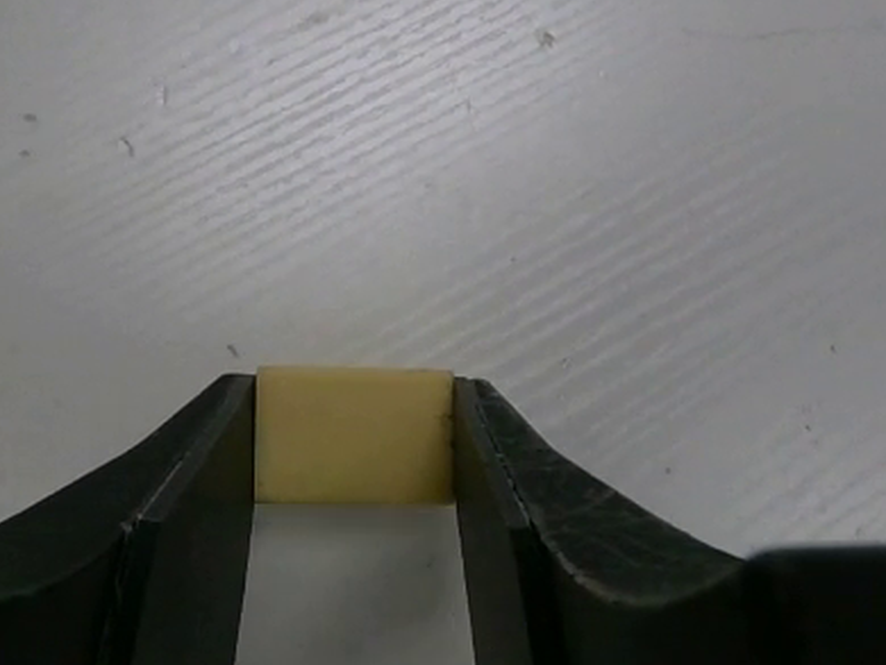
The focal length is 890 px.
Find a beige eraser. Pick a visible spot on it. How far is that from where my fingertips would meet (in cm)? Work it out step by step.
Where the fingertips would meet: at (353, 395), depth ≈ 14.9 cm
Beige eraser: at (344, 434), depth ≈ 14.0 cm
Ahead = object depth − fingertip depth = 14.0 − 14.9 = -0.9 cm
Right of the fingertips ≈ -0.1 cm
Down from the fingertips ≈ 0.5 cm
Distance = √(ahead² + right² + down²) = √((-0.9)² + (-0.1)² + 0.5²) = 1.0 cm
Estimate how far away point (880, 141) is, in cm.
17.9
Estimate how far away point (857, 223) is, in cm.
17.8
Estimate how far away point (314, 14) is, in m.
0.17
